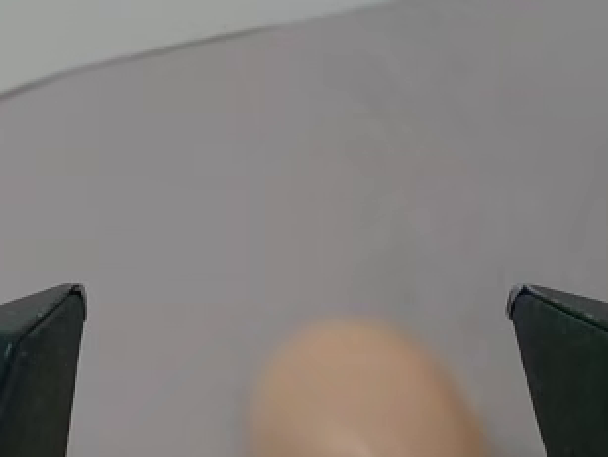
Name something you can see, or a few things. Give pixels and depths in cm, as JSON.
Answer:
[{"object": "loose egg", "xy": [369, 456], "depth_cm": 12.1}]

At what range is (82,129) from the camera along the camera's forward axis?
0.238 meters

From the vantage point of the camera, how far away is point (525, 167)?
0.696ft

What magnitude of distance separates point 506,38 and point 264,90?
0.077 metres

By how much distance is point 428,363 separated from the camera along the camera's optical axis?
0.138 m

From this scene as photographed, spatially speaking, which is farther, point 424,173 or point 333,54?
point 333,54

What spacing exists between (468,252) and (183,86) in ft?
0.361

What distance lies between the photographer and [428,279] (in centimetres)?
18.6

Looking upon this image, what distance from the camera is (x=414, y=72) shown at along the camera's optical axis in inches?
9.69

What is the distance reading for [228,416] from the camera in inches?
6.15

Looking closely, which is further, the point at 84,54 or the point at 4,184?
the point at 84,54

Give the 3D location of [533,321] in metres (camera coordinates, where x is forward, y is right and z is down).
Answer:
(0.103, 0.029, 0.012)

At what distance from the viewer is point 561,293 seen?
0.339ft

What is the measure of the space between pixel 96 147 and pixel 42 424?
165 millimetres

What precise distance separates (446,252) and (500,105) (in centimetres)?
6.1

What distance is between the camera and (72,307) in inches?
3.78

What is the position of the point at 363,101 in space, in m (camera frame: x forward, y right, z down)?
(0.238, 0.017, -0.037)
